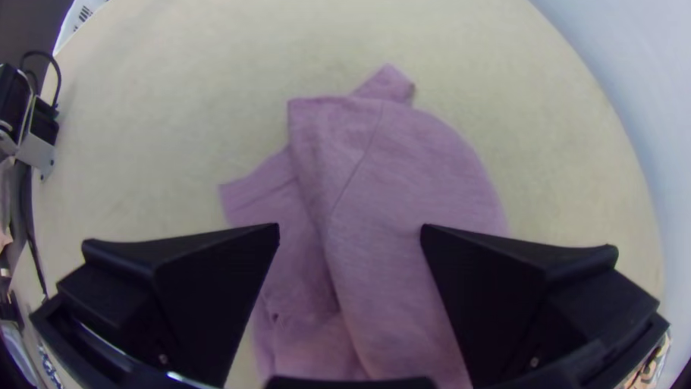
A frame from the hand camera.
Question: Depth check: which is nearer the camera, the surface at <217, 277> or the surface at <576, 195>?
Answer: the surface at <217, 277>

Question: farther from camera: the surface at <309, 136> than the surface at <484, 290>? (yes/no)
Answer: yes

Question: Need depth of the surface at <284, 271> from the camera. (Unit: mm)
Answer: 133 millimetres

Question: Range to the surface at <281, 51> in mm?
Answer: 185 millimetres

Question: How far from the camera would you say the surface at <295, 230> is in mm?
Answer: 140 millimetres

